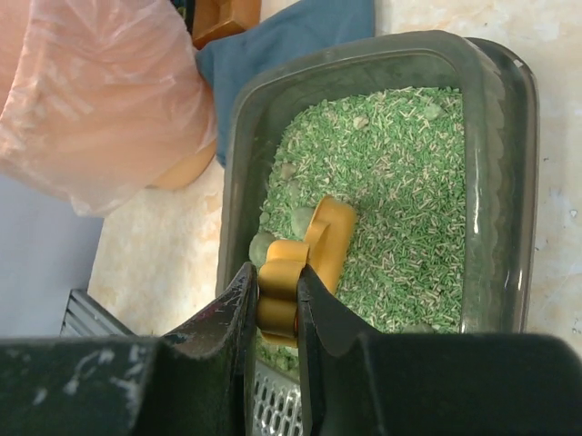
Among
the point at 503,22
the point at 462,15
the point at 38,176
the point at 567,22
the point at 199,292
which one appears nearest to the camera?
the point at 567,22

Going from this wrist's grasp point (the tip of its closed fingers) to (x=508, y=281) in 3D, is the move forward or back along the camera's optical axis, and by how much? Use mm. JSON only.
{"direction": "forward", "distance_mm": 68}

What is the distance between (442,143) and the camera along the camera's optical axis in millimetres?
292

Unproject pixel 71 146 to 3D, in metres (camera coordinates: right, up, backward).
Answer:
(-0.225, 0.076, -0.362)

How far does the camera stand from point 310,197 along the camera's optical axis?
0.364 metres

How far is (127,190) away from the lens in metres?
0.430

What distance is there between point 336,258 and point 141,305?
43.6cm

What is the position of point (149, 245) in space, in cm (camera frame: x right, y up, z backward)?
(-23.6, -4.1, -59.3)

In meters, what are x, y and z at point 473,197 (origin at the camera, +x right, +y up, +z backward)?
(0.106, 0.014, -0.207)

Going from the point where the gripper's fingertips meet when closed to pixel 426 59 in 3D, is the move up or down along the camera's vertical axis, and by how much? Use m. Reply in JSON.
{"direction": "up", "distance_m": 0.125}

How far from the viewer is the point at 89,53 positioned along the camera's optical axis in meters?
0.340

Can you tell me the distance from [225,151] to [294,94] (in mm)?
133

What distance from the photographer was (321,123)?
0.368 meters

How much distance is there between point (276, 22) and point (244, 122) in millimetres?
164

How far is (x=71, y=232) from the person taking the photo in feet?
2.383

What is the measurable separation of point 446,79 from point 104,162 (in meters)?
0.353

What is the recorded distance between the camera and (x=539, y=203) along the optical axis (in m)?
0.268

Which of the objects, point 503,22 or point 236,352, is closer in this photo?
point 236,352

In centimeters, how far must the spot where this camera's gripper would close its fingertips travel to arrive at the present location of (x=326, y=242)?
11.5

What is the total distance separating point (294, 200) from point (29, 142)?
10.36 inches

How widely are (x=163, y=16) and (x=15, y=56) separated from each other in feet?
0.751

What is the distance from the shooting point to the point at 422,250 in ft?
0.932

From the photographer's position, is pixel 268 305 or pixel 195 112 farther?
pixel 195 112

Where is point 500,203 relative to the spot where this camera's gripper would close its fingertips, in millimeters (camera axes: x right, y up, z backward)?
(129, 31, -62)

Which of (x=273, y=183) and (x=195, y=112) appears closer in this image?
(x=273, y=183)

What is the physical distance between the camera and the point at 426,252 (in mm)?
282

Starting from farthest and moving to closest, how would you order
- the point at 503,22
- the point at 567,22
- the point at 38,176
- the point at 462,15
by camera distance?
1. the point at 38,176
2. the point at 462,15
3. the point at 503,22
4. the point at 567,22
